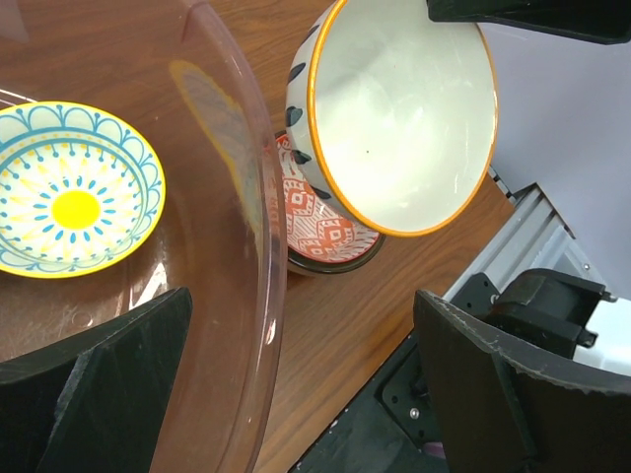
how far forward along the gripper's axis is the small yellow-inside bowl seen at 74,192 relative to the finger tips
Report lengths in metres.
0.137
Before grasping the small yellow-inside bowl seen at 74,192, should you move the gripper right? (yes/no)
No
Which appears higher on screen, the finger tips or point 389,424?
The finger tips
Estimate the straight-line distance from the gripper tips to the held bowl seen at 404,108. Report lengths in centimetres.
12.8
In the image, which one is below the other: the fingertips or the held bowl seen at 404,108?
The fingertips
